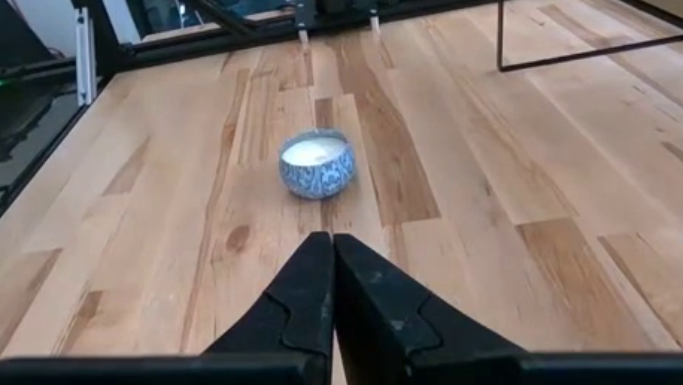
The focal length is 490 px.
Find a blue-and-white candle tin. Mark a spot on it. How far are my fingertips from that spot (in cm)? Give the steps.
Where the fingertips would meet: pixel (339, 251), depth: about 10.9 cm
Blue-and-white candle tin: pixel (315, 166), depth: about 38.1 cm
Ahead = object depth - fingertip depth = 38.1 - 10.9 = 27.2 cm
Right of the fingertips: about 0.7 cm
Down from the fingertips: about -2.0 cm
Total distance = sqrt(ahead^2 + right^2 + down^2) = sqrt(27.2^2 + 0.7^2 + (-2.0)^2) = 27.3 cm
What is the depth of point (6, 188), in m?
0.519
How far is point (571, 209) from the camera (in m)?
0.332
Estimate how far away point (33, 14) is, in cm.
344.0
